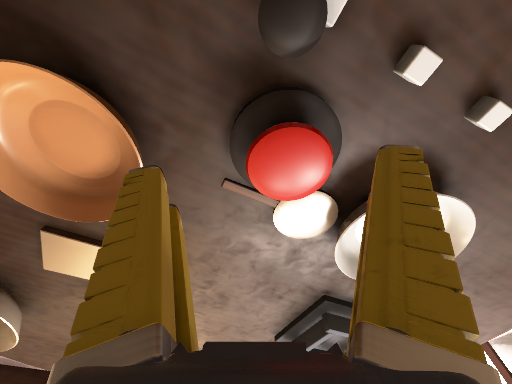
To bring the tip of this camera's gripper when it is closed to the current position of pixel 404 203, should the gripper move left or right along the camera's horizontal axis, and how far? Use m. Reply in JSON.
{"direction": "right", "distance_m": 0.048}

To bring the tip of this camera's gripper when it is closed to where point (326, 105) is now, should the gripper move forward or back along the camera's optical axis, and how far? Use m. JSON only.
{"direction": "forward", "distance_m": 0.057}

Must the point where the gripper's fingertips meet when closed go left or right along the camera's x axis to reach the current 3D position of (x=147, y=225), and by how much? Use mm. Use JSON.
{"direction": "left", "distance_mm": 51}

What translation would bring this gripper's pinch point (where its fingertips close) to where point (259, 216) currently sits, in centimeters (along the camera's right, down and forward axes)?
(-0.3, 3.5, 15.0)

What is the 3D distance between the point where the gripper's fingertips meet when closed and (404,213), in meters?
0.080

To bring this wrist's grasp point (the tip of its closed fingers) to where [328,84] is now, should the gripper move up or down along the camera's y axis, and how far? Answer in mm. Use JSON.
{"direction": "up", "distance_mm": 91}

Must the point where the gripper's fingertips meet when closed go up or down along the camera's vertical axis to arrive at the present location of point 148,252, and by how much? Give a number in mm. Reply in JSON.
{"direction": "down", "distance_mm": 26}

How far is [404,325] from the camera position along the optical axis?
5.4 centimetres

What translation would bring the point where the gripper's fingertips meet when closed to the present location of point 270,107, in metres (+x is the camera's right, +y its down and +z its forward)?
(0.005, -0.069, 0.055)

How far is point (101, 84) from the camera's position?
205mm

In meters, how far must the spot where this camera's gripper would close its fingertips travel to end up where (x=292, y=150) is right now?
0.054

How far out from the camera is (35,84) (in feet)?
0.649

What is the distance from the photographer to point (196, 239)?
0.321 meters

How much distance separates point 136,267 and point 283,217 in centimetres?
22.3

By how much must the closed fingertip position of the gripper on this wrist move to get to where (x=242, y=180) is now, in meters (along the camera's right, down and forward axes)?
(-0.022, -0.009, 0.117)

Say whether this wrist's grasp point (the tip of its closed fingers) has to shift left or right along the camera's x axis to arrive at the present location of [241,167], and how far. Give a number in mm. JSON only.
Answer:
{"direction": "left", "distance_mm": 22}

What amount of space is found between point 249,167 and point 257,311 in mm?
342

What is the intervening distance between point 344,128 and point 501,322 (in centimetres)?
56.6

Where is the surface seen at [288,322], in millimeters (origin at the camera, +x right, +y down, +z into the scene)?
(65, 259, 462)

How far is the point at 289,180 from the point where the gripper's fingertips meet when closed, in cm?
6.1
